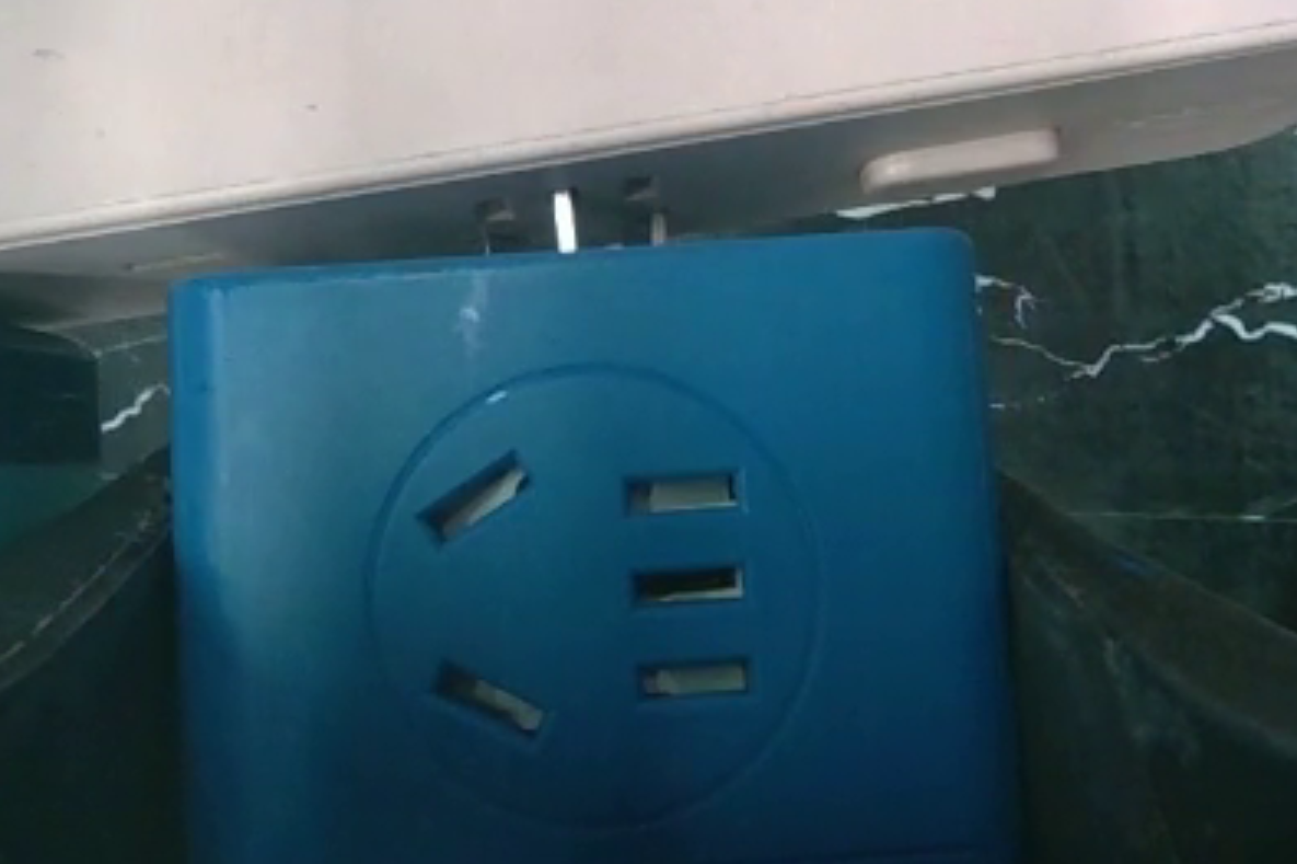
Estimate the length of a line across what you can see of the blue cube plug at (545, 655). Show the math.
Physical size ≈ 5.6 cm
Edges: (186, 671), (1003, 636)
Size in the image = sqrt((1003 - 186)^2 + (671 - 636)^2) = 818 px
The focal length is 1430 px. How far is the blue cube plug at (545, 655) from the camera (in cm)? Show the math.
Distance from the camera = focal length * physical size / size in the image = 1430 * 5.6 / 818 = 9.8 cm
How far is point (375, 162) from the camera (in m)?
0.10
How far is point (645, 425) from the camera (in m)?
0.10
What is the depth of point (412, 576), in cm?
9.7
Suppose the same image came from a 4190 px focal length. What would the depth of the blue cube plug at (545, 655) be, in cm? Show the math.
Distance from the camera = focal length * physical size / size in the image = 4190 * 5.6 / 818 = 28.7 cm
